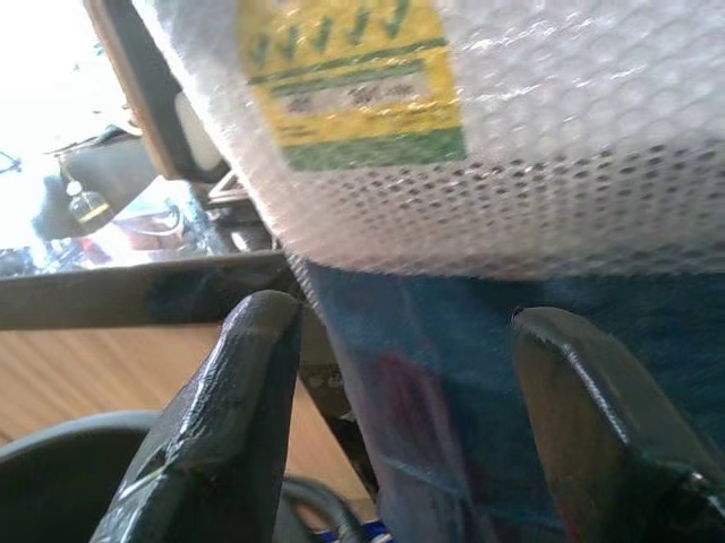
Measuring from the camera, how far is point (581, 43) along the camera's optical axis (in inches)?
5.35

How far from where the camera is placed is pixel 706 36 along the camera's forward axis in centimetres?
12.6

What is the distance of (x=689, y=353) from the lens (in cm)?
21.6

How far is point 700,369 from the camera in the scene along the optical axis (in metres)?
0.22

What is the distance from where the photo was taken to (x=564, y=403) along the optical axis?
0.08 m

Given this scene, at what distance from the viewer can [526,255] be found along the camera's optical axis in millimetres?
204

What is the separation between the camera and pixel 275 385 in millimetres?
74

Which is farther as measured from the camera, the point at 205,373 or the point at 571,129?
the point at 571,129

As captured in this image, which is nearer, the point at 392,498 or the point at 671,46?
the point at 671,46

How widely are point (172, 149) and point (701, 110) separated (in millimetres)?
344

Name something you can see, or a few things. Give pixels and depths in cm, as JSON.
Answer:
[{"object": "bubble wrap", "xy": [568, 171], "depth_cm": 16.8}]

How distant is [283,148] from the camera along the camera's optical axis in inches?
7.88

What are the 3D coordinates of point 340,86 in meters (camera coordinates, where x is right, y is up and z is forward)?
(-0.009, 0.068, 0.168)

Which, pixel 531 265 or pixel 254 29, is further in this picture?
pixel 531 265

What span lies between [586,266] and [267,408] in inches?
6.81

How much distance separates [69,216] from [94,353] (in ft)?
1.52

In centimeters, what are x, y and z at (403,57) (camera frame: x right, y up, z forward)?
(1.3, 7.2, 15.3)

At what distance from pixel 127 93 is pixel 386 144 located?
0.28 meters
